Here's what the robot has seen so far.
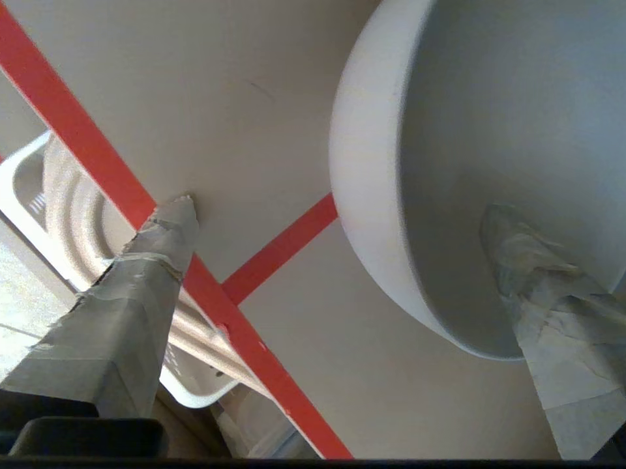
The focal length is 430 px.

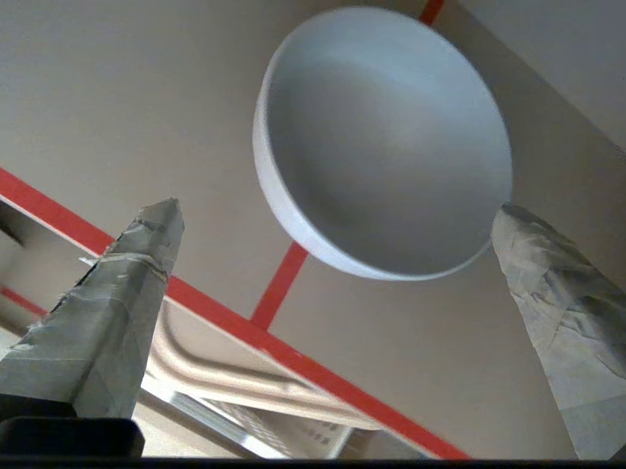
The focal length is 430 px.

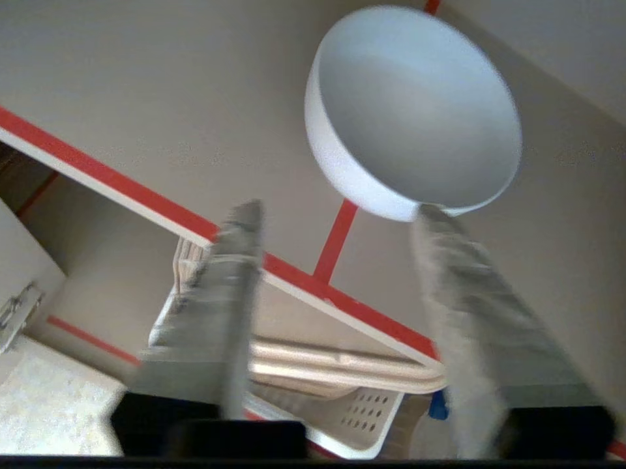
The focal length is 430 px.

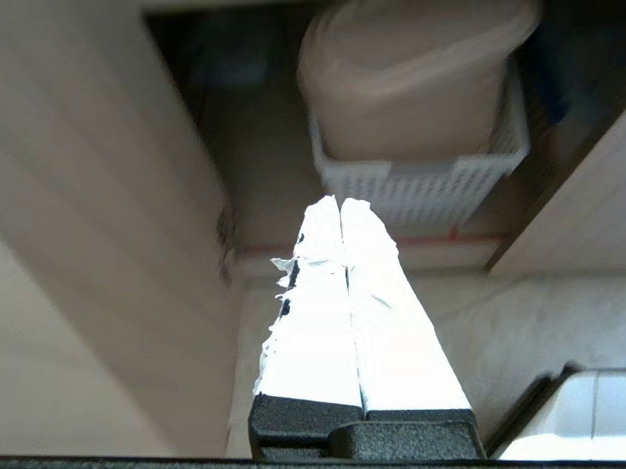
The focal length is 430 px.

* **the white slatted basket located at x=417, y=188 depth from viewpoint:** 57.7 centimetres
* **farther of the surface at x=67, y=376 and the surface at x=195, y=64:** the surface at x=195, y=64
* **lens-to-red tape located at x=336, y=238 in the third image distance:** 23.9 centimetres
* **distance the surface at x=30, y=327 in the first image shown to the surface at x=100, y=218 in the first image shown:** 45.7 centimetres
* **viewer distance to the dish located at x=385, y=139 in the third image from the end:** 21.1 centimetres
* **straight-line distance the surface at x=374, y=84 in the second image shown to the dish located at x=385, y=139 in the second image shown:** 2.7 centimetres
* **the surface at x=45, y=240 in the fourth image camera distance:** 25.9 centimetres
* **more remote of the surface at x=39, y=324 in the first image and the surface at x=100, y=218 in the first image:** the surface at x=39, y=324 in the first image
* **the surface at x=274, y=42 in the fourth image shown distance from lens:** 90.0 centimetres
